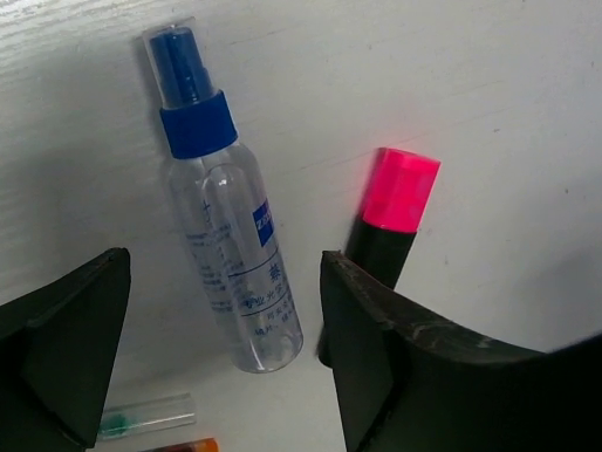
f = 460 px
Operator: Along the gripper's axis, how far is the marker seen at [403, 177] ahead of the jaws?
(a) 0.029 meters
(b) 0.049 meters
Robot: (b) 0.049 meters
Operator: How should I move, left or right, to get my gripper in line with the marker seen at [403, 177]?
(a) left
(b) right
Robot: (b) right
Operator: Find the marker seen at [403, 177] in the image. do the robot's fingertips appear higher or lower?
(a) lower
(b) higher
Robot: (a) lower
